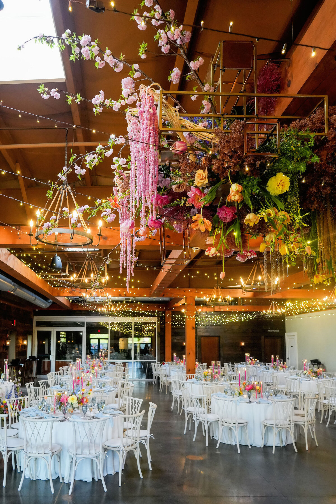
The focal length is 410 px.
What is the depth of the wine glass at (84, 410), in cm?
589.8
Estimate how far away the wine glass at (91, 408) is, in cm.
638.1
